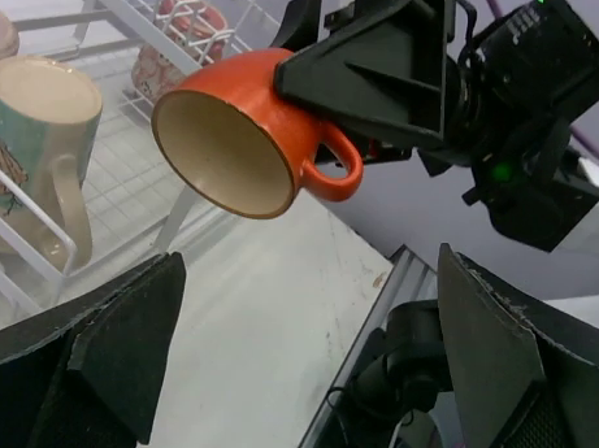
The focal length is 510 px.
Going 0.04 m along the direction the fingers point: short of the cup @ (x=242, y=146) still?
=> yes
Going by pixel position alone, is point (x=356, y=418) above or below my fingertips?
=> below
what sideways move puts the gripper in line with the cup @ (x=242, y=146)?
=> left: 0.026 m
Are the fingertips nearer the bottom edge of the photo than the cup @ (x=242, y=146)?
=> yes
